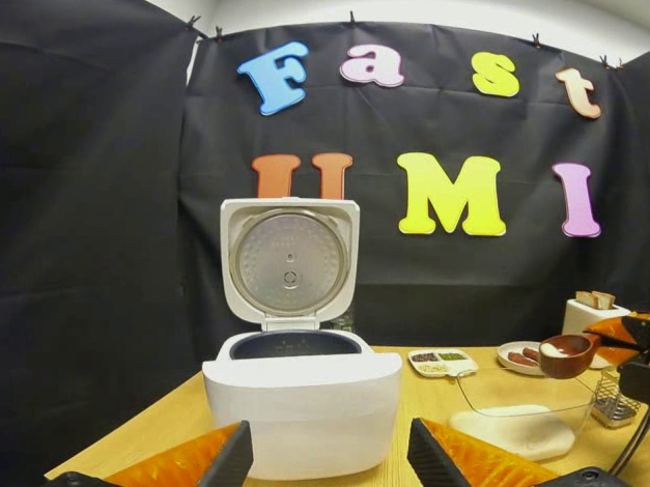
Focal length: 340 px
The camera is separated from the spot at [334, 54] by 0.979 m.
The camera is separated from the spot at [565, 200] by 0.842 m.
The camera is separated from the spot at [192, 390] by 0.546 m.
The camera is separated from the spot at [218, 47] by 1.024 m.
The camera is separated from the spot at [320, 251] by 0.541 m.
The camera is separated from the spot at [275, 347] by 0.511 m.
